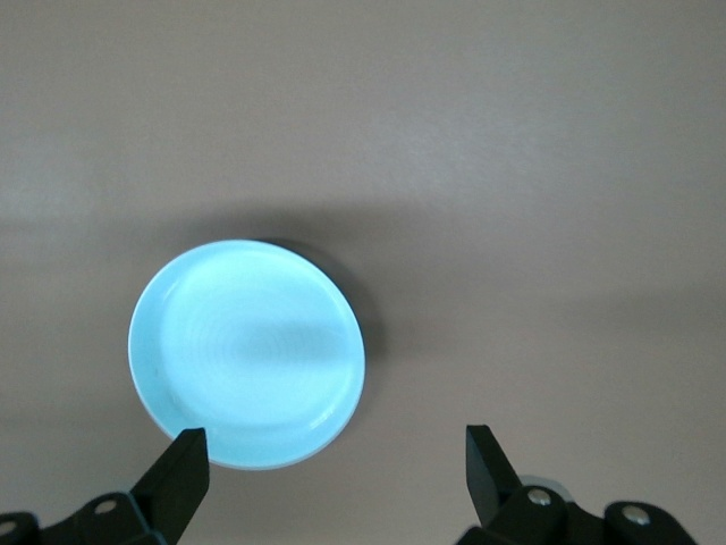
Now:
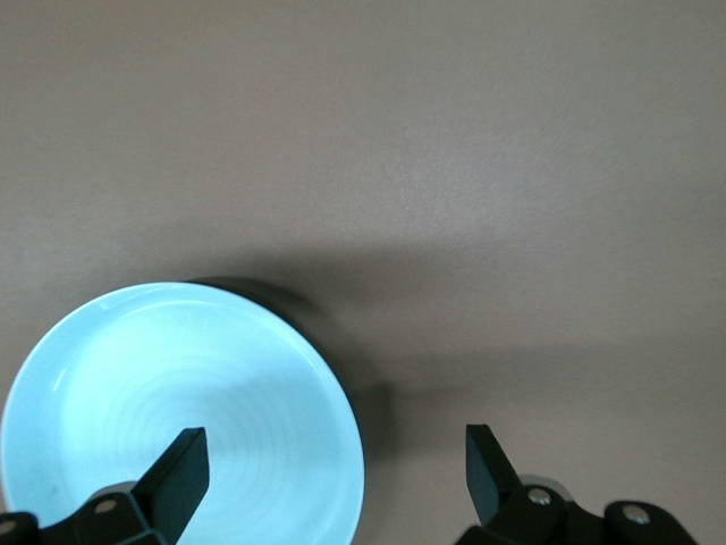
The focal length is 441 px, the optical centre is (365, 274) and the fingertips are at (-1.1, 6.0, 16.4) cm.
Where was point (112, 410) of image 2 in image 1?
[197, 322]
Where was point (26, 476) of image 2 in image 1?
[140, 360]
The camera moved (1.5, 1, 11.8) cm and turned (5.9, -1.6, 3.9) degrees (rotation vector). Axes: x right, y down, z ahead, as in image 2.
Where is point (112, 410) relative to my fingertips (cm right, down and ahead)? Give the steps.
Match in image 1: (197, 322)
Lens distortion: small
With the camera's turn undone = (197, 322) rotated by (-5.9, 1.6, -3.9) degrees = (213, 379)
Parallax in x = 213 - 112 = 101 px
Pixels from centre = 213 - 365 = -152 px
Depth = (focal length · move right - pixels from centre · move ahead) / parallax = (441 · 1.5 - (-152) · 11.8) / 101 = (661.5 - (-1793.6)) / 101 = 2455.1 / 101 = 24.3 cm
Right of the camera ≈ -14.1 cm
Down from the camera ≈ 7.6 cm
Offset = (right, down, depth) - fingertips = (-14.1, 7.6, 24.3) - (-1.1, 6.0, 16.4) = (-13.0, 1.6, 7.9) cm
Between the fingers? no
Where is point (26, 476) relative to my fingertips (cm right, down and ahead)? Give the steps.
Match in image 1: (140, 360)
Lens distortion: small
With the camera's turn undone = (140, 360) rotated by (-5.9, 1.6, -3.9) degrees = (157, 422)
Parallax in x = 157 - 26 = 131 px
Pixels from centre = 157 - 365 = -208 px
Depth = (focal length · move right - pixels from centre · move ahead) / parallax = (441 · 1.5 - (-208) · 11.8) / 131 = (661.5 - (-2454.4)) / 131 = 3115.9 / 131 = 23.8 cm
Right of the camera ≈ -18.6 cm
Down from the camera ≈ 11.0 cm
Offset = (right, down, depth) - fingertips = (-18.6, 11.0, 23.8) - (-1.1, 6.0, 16.4) = (-17.5, 5.0, 7.4) cm
Between the fingers? no
